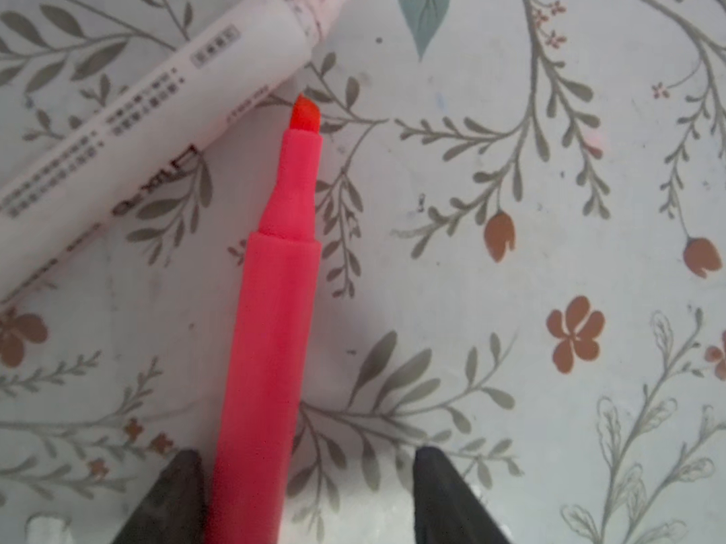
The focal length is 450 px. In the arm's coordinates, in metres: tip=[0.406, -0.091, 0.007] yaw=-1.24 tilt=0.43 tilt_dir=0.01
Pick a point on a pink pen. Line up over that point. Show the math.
Pink pen: pixel (274, 348)
Where the gripper would land: (306, 454)
Error right in the picture ≈ -0.007 m
Error up in the picture ≈ 0.028 m
Picture right, in the arm's axes = (cos(yaw), sin(yaw)) = (cos(-1.24), sin(-1.24)) = (0.325, -0.946)
Picture up, in the arm's axes = (-sin(yaw), cos(yaw)) = (0.946, 0.325)
Move = error right × picture right + error up × picture up = -0.007 × (0.325, -0.946) + 0.028 × (0.946, 0.325) = (0.024, 0.016) m
New position = tip + move = (0.406, -0.091) + (0.024, 0.016) = (0.430, -0.075) m
Distance to move = √(0.024² + 0.016²) = 0.029 m
Already lined up (within 0.02 m)? 0.029 ≥ 0.02, so no
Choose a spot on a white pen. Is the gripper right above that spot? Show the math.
White pen: pixel (70, 193)
Where the gripper would land: (306, 454)
Error right in the picture ≈ -0.041 m
Error up in the picture ≈ 0.055 m
Picture right, in the arm's axes = (cos(yaw), sin(yaw)) = (cos(-1.24), sin(-1.24)) = (0.325, -0.946)
Picture up, in the arm's axes = (-sin(yaw), cos(yaw)) = (0.946, 0.325)
Move = error right × picture right + error up × picture up = -0.041 × (0.325, -0.946) + 0.055 × (0.946, 0.325) = (0.039, 0.057) m
New position = tip + move = (0.406, -0.091) + (0.039, 0.057) = (0.445, -0.034) m
Distance to move = √(0.039² + 0.057²) = 0.069 m
Lined up (within 0.02 m)? 0.069 ≥ 0.02, so no
